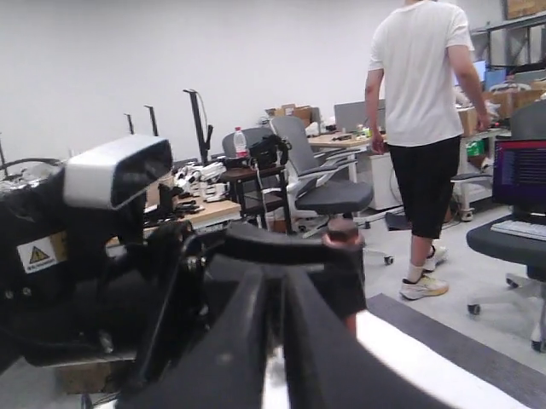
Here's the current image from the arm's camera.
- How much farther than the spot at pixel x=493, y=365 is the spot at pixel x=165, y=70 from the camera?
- Approx. 378 cm
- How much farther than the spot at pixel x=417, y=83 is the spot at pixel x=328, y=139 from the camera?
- Approx. 179 cm
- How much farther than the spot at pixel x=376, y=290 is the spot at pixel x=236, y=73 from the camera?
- Approx. 222 cm
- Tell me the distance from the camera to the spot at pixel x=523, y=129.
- Approx. 193 cm
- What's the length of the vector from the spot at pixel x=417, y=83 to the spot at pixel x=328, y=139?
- Approx. 180 cm
